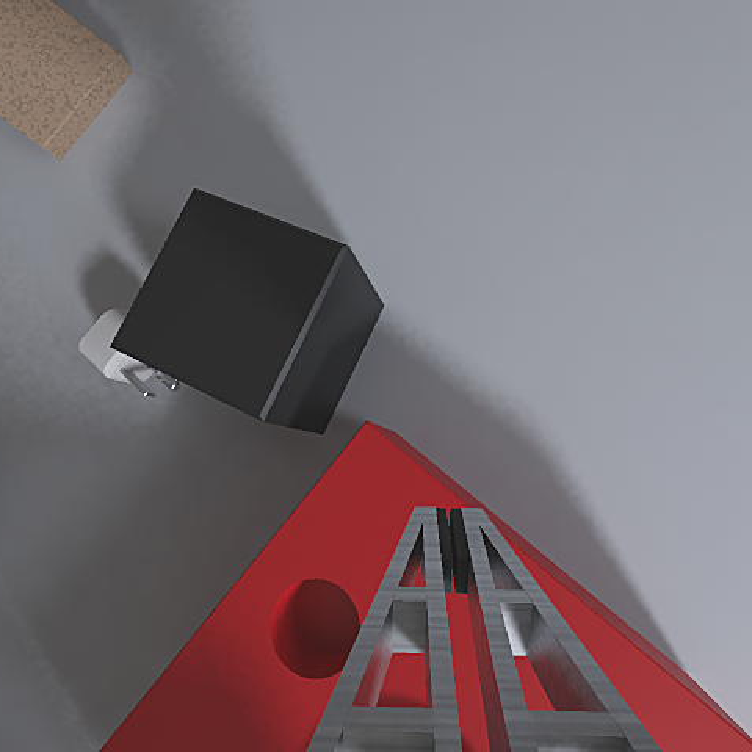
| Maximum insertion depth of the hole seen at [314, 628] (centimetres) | 2 |
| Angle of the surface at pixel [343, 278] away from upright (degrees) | 0 |
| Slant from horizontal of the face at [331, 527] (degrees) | 0 |
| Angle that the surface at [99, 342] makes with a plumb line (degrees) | 89 |
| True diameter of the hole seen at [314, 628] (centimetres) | 3 |
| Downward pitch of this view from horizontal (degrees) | 74 |
